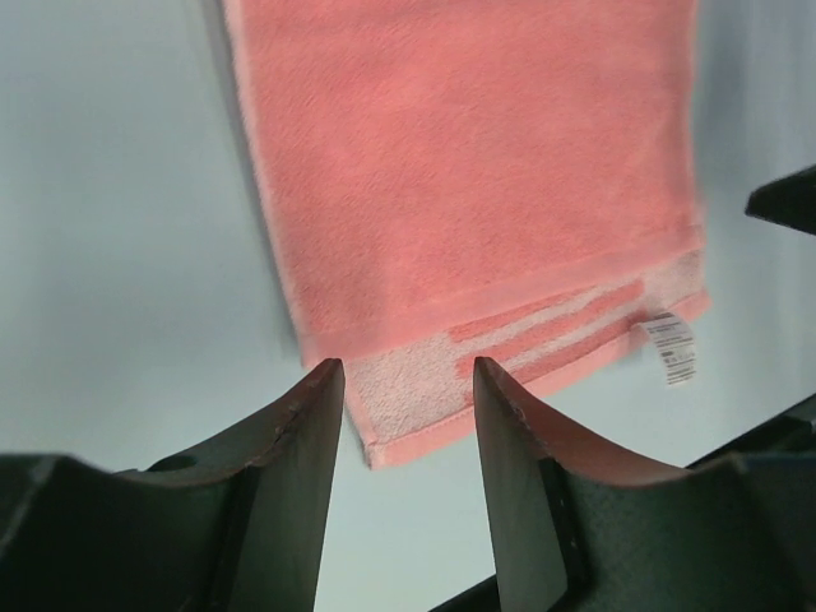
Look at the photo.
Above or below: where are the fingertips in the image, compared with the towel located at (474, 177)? Below.
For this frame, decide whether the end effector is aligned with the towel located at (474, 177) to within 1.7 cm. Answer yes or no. No.
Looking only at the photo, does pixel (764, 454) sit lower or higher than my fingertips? Lower.
